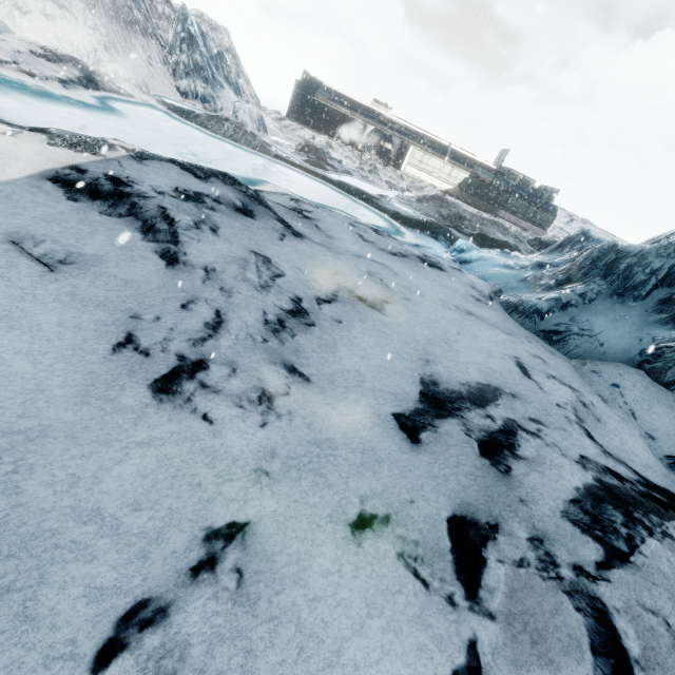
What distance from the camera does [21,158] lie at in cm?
548

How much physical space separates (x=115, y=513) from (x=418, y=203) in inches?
1065

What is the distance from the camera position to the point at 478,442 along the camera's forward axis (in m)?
4.23

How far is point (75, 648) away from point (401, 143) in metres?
42.9

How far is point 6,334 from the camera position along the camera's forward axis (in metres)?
3.19

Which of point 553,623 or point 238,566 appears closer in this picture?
point 238,566

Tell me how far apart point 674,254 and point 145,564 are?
14.3 m

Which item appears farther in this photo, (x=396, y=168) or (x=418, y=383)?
(x=396, y=168)

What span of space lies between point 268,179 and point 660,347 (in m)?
14.7

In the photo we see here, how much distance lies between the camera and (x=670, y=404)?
766 centimetres

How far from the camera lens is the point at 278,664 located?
6.29ft

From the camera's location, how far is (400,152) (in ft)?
123

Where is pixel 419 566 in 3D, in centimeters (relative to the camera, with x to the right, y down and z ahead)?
(65, 182, 268)

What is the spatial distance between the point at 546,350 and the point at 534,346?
0.50 m

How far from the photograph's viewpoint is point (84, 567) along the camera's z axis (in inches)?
77.6

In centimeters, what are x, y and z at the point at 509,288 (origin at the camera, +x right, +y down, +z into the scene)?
(624, -177, 1220)

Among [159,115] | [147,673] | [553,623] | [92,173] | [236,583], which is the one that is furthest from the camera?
[159,115]

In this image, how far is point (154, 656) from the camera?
5.77ft

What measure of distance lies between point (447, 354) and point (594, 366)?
511cm

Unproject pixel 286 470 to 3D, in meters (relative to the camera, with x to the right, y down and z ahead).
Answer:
(-0.46, 1.19, 3.01)

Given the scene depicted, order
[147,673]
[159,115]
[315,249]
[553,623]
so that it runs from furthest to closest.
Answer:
[159,115], [315,249], [553,623], [147,673]

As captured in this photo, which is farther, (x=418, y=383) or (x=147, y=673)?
(x=418, y=383)

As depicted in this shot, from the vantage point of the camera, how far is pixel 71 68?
14.4 m
